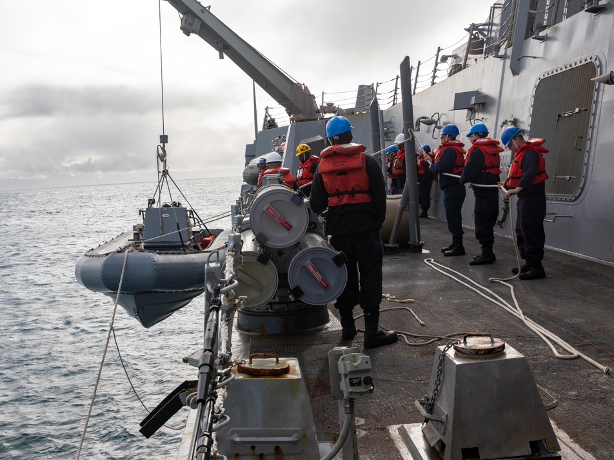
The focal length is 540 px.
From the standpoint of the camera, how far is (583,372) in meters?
3.26

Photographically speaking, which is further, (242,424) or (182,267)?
(182,267)

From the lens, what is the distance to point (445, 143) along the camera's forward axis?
7.62 meters

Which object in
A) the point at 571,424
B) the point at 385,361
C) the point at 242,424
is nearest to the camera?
the point at 242,424

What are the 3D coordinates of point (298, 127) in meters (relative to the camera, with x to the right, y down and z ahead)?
(-0.25, -2.96, 15.53)

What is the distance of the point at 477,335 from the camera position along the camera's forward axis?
2.48m

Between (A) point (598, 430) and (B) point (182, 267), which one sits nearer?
(A) point (598, 430)

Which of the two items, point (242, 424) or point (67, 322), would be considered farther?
point (67, 322)

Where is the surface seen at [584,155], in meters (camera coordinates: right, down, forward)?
(3.37, -0.91, 6.57)

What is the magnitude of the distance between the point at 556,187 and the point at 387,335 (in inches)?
171

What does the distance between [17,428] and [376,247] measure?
6.38m

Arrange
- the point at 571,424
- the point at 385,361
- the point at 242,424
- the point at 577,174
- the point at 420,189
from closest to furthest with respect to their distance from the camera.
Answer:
the point at 242,424 < the point at 571,424 < the point at 385,361 < the point at 577,174 < the point at 420,189

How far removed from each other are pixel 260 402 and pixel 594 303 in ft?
12.0

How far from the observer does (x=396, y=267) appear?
6814mm

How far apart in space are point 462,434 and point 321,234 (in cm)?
263

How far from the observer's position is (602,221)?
6192 millimetres

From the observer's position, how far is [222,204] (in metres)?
57.7

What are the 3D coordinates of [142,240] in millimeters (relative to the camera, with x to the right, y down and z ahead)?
(-2270, 146, 7431)

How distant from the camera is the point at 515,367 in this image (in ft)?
7.36

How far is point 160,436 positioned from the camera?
697 centimetres

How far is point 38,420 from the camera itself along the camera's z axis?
307 inches

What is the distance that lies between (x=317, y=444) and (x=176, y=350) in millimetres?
8160

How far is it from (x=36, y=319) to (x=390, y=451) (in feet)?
44.7
